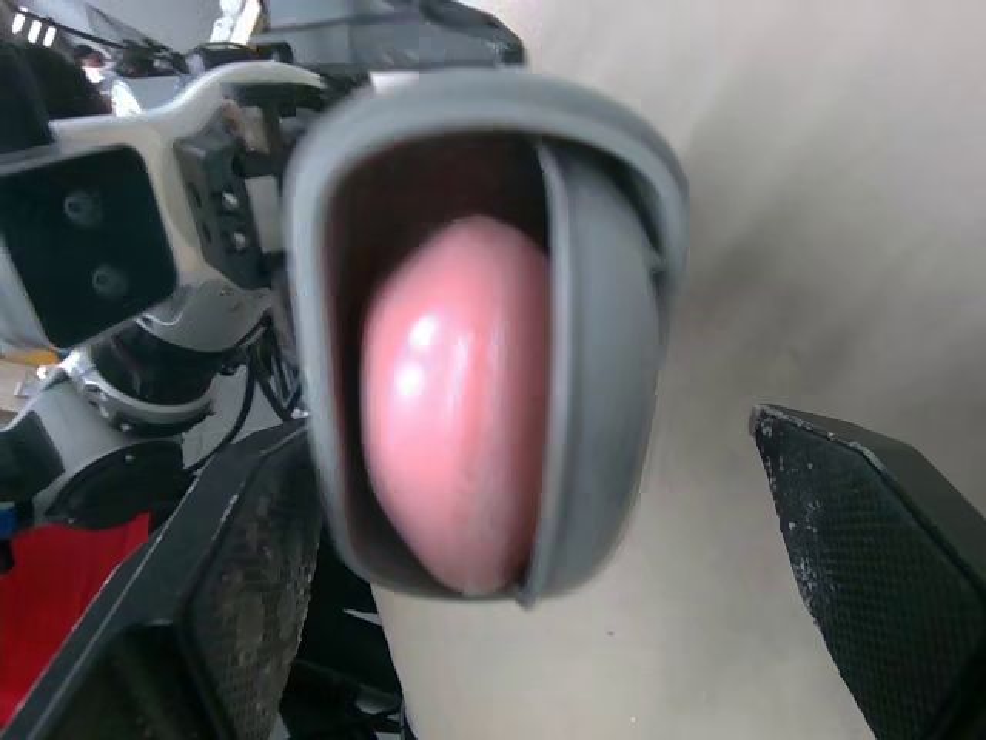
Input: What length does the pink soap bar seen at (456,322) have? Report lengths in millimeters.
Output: 40 mm
